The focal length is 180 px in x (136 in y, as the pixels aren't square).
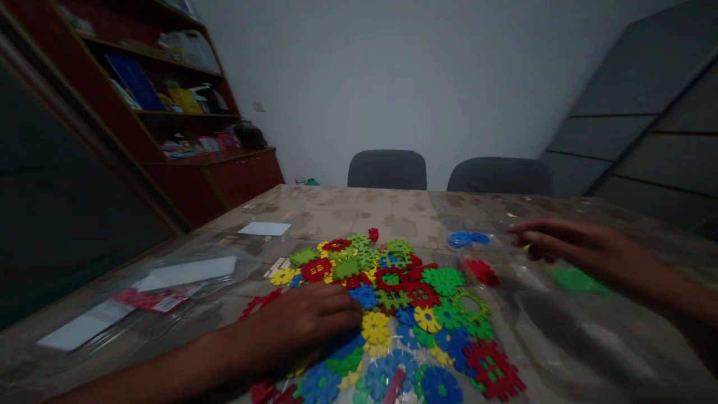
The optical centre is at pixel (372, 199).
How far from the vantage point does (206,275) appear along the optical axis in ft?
1.035

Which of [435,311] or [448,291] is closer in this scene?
[435,311]

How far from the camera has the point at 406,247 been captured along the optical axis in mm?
373

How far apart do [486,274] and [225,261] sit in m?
0.492

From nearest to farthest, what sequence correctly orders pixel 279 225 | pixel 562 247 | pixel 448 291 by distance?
1. pixel 562 247
2. pixel 448 291
3. pixel 279 225

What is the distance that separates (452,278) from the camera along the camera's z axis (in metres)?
0.313

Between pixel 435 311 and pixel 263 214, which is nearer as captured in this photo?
pixel 435 311

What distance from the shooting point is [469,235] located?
435 millimetres

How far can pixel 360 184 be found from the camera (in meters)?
0.868

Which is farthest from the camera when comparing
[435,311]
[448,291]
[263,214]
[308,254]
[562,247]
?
[263,214]

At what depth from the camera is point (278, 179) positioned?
1.724 metres

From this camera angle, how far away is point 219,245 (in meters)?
0.394

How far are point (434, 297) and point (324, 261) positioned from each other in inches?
8.14

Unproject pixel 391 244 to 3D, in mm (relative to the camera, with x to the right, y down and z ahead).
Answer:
(41, 127, 379)

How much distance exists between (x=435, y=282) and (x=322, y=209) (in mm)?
400

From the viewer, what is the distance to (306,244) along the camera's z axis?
16.14 inches

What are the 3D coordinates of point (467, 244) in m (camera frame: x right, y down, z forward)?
(0.214, 0.136, 0.400)

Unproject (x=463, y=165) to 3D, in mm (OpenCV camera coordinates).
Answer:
(390, -193, 761)

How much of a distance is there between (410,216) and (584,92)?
76.20 inches

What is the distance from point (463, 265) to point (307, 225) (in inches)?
15.39

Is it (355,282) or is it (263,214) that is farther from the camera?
(263,214)

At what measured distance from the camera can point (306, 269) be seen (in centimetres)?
33.2

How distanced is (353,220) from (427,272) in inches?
10.30
